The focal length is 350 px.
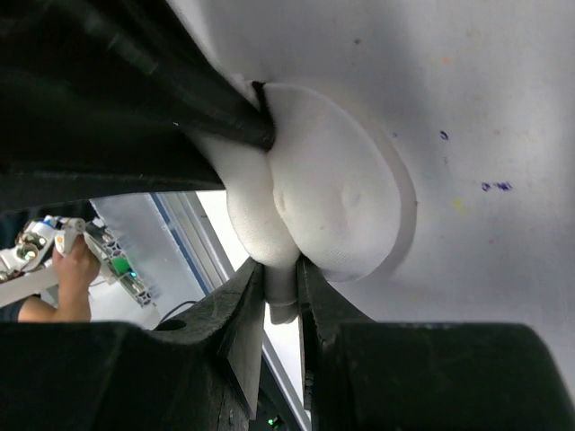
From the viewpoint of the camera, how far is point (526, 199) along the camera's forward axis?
0.074m

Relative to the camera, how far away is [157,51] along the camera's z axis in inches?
3.02

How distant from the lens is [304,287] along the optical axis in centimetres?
10.2

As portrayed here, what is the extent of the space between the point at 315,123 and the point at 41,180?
0.069 m

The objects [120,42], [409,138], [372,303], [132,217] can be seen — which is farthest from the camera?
[132,217]

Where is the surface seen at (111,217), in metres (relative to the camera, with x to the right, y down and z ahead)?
(-0.282, 0.006, 0.541)

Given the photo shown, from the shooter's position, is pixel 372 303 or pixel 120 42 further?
pixel 372 303

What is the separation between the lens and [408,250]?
10.8 centimetres

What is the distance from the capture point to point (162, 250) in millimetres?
374

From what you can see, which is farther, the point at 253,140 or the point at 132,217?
the point at 132,217

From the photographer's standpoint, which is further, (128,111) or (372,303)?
(372,303)

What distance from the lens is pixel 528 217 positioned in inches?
2.98

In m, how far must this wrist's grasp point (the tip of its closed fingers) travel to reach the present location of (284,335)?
0.103

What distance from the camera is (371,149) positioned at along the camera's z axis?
0.314ft

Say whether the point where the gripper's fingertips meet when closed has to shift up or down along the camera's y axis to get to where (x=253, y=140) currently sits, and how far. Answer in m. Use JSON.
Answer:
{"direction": "up", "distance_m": 0.041}

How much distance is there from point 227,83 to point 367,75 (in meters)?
0.043

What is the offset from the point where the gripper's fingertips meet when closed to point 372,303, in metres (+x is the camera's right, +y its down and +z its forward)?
(0.035, 0.016, -0.012)

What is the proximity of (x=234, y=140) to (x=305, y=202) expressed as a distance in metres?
0.029

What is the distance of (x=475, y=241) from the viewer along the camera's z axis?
88mm

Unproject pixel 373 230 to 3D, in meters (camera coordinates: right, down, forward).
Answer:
(0.023, 0.005, 0.105)

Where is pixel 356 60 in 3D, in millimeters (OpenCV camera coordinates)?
(15, -38, 88)

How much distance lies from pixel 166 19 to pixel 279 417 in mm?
322

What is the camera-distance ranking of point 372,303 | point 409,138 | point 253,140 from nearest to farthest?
point 409,138, point 253,140, point 372,303

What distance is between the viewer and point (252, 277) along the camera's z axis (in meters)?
0.111

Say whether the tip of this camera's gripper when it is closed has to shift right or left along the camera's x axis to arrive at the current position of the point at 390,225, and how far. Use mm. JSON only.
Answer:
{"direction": "right", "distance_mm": 33}

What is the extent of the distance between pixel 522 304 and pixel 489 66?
58mm
